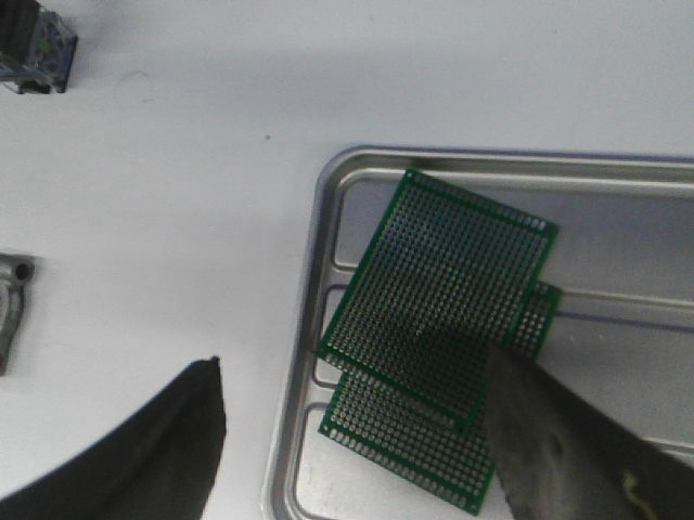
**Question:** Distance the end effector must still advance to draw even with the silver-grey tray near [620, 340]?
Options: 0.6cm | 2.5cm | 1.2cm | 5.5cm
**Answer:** 5.5cm

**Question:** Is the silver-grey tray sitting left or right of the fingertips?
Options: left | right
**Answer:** right

